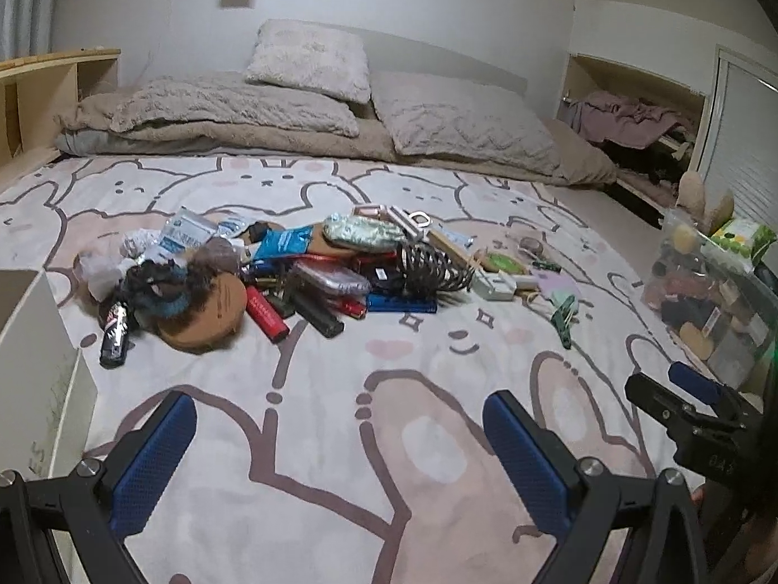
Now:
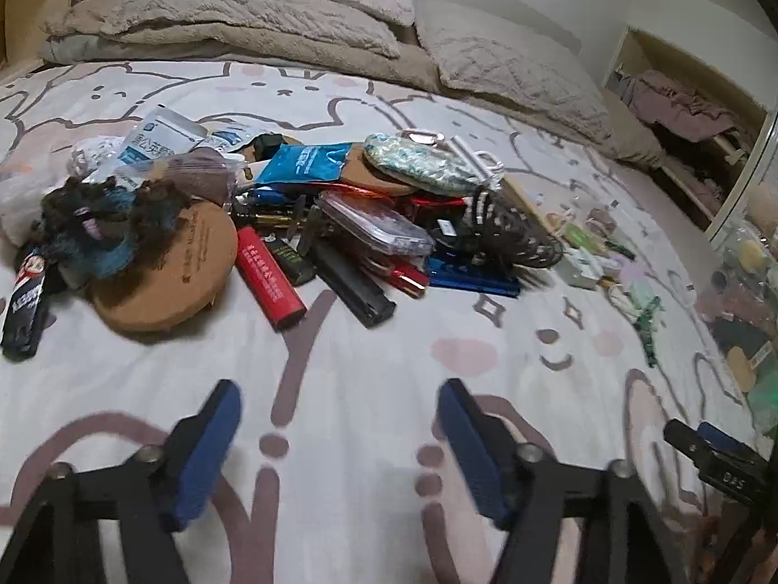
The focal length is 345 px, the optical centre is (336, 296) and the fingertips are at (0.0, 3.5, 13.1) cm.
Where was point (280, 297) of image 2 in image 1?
[274, 324]
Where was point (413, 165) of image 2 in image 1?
[354, 235]
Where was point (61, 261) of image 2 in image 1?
[138, 309]
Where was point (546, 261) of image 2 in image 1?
[455, 285]
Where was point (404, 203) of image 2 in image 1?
[352, 261]
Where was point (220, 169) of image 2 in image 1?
[232, 253]
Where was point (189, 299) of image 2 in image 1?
[222, 326]
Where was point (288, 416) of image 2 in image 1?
[281, 384]
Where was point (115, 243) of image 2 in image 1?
[175, 298]
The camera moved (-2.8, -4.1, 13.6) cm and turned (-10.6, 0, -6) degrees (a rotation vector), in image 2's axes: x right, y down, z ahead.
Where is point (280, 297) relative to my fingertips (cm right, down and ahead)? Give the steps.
In image 1: (274, 324)
Lens distortion: small
With the camera's turn undone = (274, 324) rotated by (10.6, 0, 6) degrees = (275, 253)
Disparity in y = 253 − 297 = -44 px
Pixels from centre = 253 − 296 = -43 px
Depth = (focal length × move down − pixels from centre × move ahead) / disparity = (345 × (-4.1) − (-43) × 13.6) / (-44) = (-1414.5 − (-584.8)) / (-44) = -829.7 / (-44) = 18.9 cm
Right of the camera = (x − centre x) × depth / focal length = (280 − 336) × 18.9 / 345 = -3.1 cm
Down from the camera = (y − centre y) × depth / focal length = (297 − 296) × 18.9 / 345 = 0.1 cm
From the fingertips = (right, down, depth) − fingertips = (-3.1, 0.1, 18.9) − (0.0, 3.5, 13.1) = (-3.1, -3.4, 5.8) cm
Is that point where the fingertips would close? no
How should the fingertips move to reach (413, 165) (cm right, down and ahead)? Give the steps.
In image 1: (354, 235)
Lens distortion: too large to triangulate
Depth by eye ≈ 25.7 cm
Right of the camera ≈ 6.1 cm
Down from the camera ≈ -10.5 cm
From the fingertips = (right, down, depth) − fingertips = (6.1, -10.5, 25.7) − (0.0, 3.5, 13.1) = (6.1, -14.0, 12.6) cm
Is that point where the fingertips would close? no
